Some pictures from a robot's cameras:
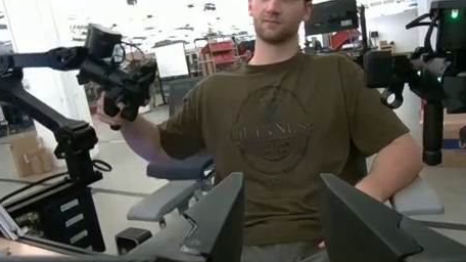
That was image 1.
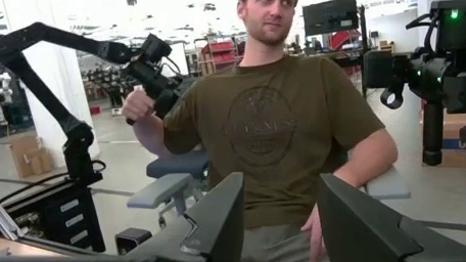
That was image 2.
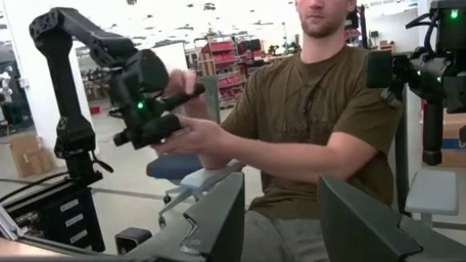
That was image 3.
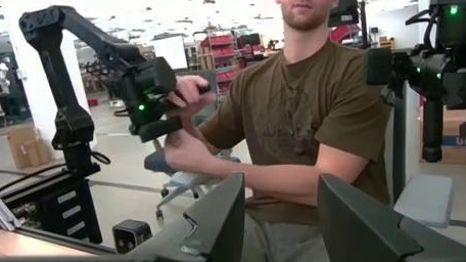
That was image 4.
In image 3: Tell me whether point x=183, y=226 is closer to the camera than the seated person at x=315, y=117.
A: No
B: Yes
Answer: B
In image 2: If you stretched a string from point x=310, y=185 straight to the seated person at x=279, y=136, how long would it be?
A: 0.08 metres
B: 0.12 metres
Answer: B
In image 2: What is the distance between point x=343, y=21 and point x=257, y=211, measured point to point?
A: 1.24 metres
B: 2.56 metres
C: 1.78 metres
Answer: B
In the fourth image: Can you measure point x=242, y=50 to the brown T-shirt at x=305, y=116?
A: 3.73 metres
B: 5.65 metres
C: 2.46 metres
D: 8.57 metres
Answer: A
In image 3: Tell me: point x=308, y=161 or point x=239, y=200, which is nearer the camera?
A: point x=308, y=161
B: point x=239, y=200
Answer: B
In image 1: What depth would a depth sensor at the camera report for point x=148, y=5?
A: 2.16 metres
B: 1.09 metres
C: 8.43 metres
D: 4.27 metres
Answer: D
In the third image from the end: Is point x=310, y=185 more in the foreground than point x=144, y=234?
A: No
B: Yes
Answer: A
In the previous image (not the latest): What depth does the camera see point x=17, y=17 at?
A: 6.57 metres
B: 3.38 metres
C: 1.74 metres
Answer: B
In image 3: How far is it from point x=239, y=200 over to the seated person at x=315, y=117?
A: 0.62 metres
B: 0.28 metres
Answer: A
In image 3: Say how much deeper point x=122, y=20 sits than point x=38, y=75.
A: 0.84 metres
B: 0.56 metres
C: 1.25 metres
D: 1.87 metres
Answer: A
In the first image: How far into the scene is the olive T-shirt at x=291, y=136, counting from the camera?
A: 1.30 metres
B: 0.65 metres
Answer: B
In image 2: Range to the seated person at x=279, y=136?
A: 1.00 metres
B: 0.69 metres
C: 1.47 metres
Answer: B
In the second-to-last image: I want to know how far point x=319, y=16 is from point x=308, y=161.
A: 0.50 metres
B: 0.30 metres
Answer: B
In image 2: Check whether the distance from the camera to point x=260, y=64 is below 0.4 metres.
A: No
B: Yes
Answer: A
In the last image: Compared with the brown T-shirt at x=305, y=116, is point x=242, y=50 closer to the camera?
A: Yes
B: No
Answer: B
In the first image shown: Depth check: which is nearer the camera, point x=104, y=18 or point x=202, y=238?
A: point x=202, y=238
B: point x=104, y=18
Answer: A
